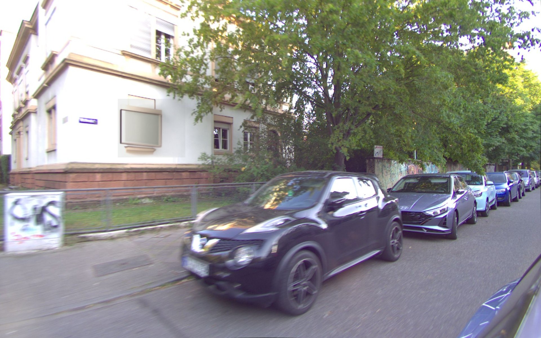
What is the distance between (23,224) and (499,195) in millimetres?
15215

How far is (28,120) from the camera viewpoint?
17.3m

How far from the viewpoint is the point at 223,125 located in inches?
597

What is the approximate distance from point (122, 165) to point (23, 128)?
13.9 metres

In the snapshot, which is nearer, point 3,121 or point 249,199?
point 249,199

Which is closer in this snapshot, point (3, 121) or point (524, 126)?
point (524, 126)

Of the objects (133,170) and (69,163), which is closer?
(69,163)

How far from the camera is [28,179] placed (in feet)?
55.1

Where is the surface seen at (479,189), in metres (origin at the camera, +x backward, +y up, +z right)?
(-9.46, -0.79, 7.19)

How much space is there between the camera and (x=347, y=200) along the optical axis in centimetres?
455

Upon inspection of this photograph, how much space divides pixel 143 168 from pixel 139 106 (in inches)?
94.9

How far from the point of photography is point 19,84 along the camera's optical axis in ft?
66.0

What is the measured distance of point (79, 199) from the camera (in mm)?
9445

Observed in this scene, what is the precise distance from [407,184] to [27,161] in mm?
21753

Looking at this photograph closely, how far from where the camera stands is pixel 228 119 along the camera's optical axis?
1518 cm

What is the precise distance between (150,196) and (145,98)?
378 cm

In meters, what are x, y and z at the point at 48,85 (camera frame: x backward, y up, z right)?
(-11.50, 3.17, -8.98)

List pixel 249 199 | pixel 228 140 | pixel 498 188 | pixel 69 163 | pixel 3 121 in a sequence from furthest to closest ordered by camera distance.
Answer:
1. pixel 3 121
2. pixel 228 140
3. pixel 498 188
4. pixel 69 163
5. pixel 249 199

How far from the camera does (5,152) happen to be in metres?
31.7

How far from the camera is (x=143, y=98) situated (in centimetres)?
1118

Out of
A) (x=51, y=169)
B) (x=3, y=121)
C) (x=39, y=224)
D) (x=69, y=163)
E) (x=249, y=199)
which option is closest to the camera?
(x=249, y=199)

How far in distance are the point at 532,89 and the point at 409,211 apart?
4645 centimetres

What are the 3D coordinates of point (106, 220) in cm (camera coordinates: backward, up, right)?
(-750, -140, -430)
